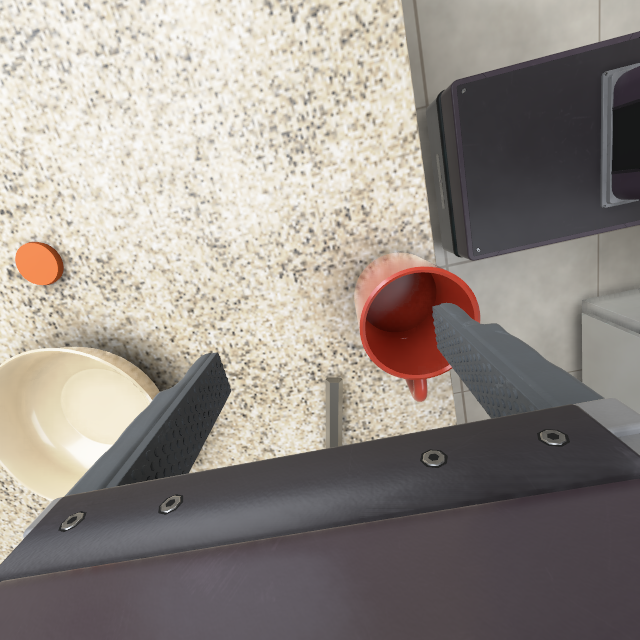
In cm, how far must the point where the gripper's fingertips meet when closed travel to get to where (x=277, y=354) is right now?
19.2

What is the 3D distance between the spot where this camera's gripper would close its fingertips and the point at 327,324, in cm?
17.4

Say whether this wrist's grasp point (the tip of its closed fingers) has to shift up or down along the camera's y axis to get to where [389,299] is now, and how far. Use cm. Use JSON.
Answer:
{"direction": "up", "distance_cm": 3.6}

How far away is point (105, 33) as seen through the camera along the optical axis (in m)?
0.29

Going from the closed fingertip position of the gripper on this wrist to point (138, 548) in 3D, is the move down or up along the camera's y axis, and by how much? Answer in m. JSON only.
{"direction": "down", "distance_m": 0.023}

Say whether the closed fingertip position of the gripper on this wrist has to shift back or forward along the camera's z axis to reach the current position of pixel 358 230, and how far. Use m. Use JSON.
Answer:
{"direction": "forward", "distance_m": 0.145}

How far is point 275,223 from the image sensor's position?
0.33 meters

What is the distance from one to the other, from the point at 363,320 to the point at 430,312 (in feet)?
0.39

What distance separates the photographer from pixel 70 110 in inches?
12.01

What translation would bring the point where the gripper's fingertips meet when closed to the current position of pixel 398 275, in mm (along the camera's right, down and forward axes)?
(50, -46, 60)

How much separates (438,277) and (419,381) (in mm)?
93

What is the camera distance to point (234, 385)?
0.38m

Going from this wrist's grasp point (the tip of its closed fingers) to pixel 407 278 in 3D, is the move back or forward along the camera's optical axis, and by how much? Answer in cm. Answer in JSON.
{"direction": "forward", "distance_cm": 15.1}

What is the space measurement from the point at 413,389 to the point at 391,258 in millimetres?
114

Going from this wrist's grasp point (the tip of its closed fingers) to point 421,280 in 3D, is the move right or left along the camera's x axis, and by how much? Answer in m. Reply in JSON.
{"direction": "right", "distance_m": 0.092}

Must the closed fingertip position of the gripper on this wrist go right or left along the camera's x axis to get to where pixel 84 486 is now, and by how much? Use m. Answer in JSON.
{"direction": "left", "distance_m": 0.069}

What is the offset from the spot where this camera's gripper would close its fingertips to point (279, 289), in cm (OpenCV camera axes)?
(-4.3, -4.6, 16.4)

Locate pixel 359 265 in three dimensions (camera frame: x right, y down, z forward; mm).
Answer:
(38, -52, 340)

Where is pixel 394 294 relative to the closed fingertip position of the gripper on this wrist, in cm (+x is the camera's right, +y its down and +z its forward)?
(6.7, -4.0, 15.6)

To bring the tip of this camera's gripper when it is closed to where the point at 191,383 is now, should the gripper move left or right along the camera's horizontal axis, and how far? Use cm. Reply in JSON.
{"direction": "left", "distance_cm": 5.9}
